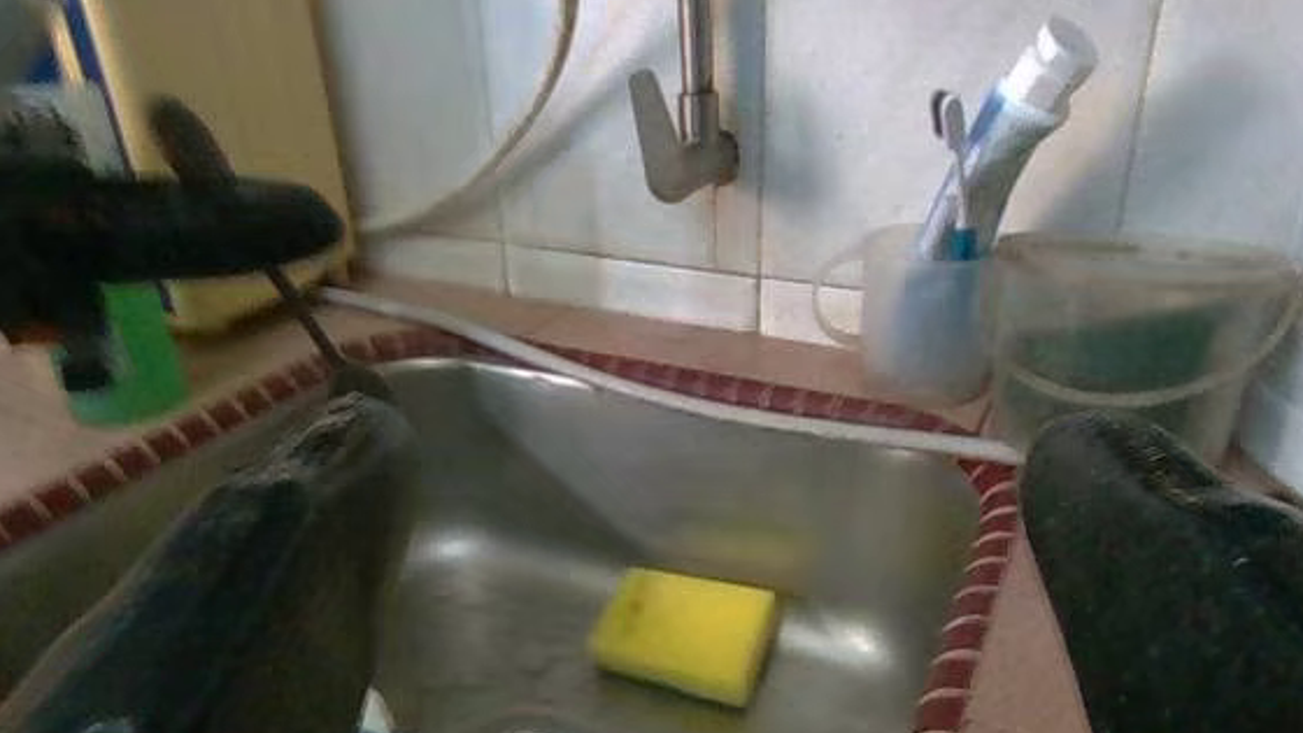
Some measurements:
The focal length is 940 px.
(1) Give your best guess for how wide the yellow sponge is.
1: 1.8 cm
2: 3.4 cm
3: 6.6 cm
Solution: 3
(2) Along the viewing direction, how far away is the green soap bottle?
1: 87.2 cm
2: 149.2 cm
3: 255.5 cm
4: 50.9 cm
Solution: 4
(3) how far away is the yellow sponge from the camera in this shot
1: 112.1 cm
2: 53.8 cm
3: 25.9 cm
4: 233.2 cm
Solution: 2
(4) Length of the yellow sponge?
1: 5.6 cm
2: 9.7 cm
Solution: 2
